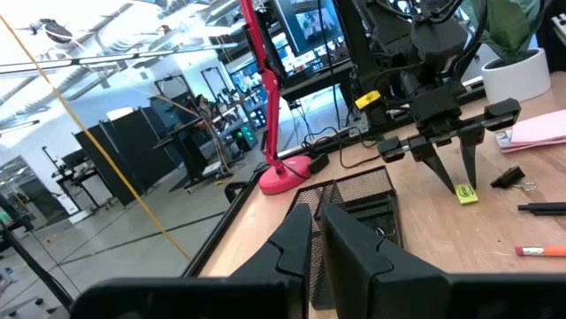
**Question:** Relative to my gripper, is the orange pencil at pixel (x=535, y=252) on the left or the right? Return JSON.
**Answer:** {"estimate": "right"}

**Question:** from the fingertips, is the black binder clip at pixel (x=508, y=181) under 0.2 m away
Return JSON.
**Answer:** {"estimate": false}

